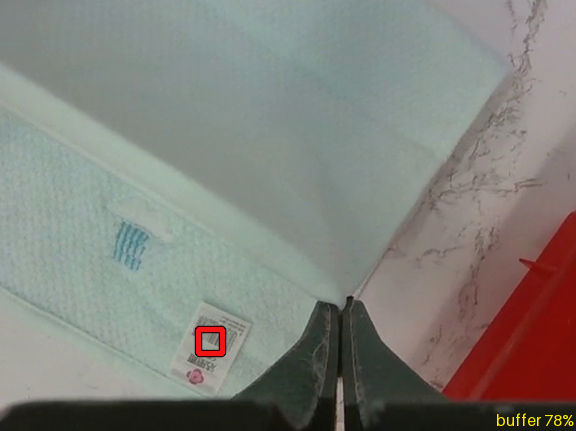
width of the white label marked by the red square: 3.1 cm.
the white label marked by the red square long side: 4.6 cm.
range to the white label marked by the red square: 27.0 cm.
